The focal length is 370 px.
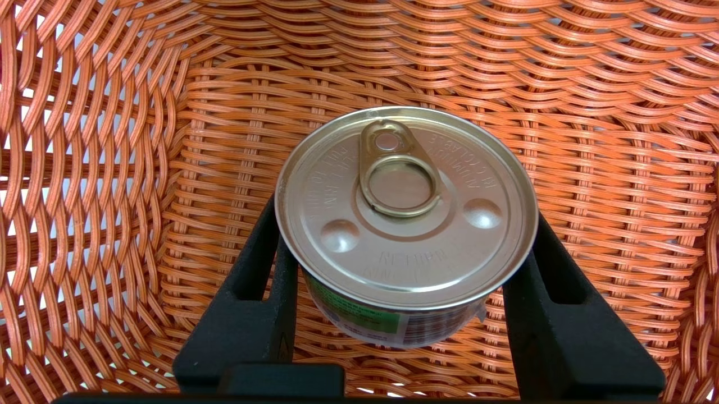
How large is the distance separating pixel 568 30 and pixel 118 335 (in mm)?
195

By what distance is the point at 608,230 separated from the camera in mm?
149

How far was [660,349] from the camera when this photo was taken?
0.149 meters

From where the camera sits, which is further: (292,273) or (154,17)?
(154,17)

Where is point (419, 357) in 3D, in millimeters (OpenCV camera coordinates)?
(25, 66, 157)

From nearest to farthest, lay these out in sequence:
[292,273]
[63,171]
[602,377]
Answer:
[602,377]
[292,273]
[63,171]

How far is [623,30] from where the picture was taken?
0.114 meters

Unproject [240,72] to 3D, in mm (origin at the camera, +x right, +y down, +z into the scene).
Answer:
(-51, -56, 153)

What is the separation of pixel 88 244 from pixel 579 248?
190 mm

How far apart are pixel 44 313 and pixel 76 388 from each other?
0.091ft

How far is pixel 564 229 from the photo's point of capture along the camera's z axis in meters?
0.149

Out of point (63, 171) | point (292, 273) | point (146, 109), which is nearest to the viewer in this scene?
point (292, 273)

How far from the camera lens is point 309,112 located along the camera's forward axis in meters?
0.152

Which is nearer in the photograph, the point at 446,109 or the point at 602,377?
the point at 602,377

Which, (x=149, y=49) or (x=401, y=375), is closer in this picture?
(x=149, y=49)

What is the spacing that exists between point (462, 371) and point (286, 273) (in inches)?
4.13

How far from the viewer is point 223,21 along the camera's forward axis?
0.138 meters

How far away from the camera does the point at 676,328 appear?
0.486 feet

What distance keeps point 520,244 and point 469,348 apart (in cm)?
8.2

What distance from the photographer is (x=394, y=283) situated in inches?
3.34

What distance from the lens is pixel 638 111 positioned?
141 mm

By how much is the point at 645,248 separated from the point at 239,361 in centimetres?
16.1

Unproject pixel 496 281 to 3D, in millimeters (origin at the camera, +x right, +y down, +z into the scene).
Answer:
(32, 18, 85)
